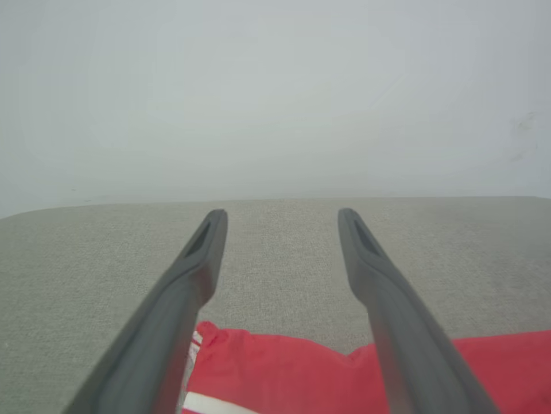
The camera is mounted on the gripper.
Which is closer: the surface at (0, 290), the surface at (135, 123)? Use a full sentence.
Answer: Between the surface at (0, 290) and the surface at (135, 123), the one that comes first in depth is the surface at (0, 290).
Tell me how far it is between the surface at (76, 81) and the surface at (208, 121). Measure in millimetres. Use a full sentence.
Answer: The segment joining the surface at (76, 81) and the surface at (208, 121) has a length of 259 mm.
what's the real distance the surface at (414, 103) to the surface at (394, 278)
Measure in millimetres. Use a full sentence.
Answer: Between the surface at (414, 103) and the surface at (394, 278), the distance is 666 mm.
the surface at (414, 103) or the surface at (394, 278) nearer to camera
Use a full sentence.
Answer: Of the surface at (414, 103) and the surface at (394, 278), nearest the camera position is the surface at (394, 278).
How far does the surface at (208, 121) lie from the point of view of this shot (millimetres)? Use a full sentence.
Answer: The surface at (208, 121) lies at roughly 608 mm from the camera.
